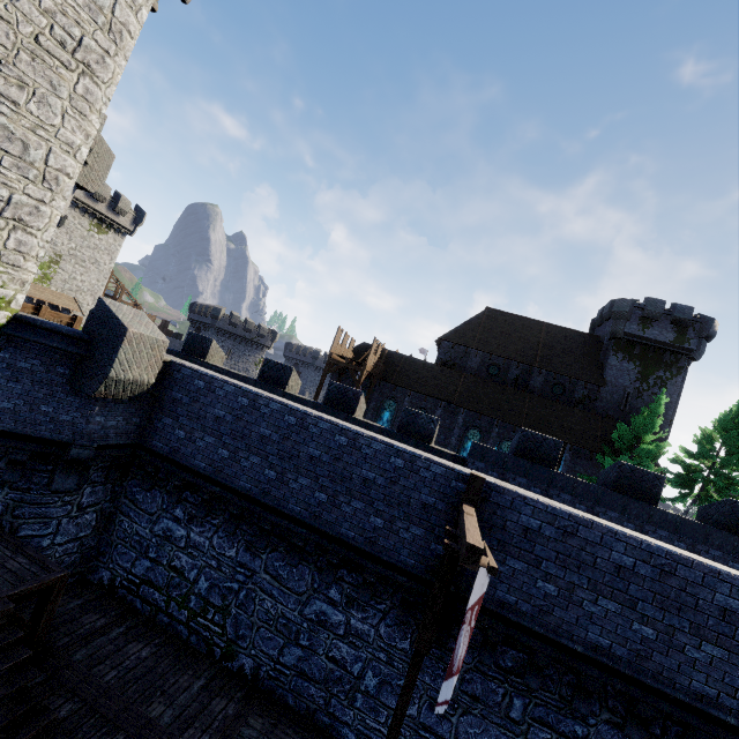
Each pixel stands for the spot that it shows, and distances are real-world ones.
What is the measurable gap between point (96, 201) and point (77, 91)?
39.4 meters

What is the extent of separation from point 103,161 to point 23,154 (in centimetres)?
856

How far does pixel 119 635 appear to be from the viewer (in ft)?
31.1

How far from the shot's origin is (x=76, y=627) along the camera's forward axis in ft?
30.4

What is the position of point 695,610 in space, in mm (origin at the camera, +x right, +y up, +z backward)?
(6459, -4767, -7316)

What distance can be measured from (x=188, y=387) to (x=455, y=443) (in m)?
26.5

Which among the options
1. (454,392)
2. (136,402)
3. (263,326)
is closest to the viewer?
(136,402)

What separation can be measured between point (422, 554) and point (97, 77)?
1292 cm

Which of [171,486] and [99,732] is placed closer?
[99,732]

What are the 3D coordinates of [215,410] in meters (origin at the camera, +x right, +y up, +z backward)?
(-4.31, -1.14, -10.32)

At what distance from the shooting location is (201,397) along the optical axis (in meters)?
10.5

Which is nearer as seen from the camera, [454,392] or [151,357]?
[151,357]

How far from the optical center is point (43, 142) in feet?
25.0

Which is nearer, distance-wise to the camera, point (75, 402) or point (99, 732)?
point (99, 732)

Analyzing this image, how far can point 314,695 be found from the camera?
907 centimetres

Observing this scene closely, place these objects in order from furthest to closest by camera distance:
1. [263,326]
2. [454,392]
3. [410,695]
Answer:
[263,326]
[454,392]
[410,695]

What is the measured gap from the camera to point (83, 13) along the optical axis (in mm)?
7586

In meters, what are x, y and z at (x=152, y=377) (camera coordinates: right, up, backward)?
(-5.75, -0.20, -9.82)

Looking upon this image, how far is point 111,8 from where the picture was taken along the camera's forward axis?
7996 millimetres

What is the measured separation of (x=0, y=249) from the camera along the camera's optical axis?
24.7ft

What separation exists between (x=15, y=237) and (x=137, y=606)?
991 centimetres

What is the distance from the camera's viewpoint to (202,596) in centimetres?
1009

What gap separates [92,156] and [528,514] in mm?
18810
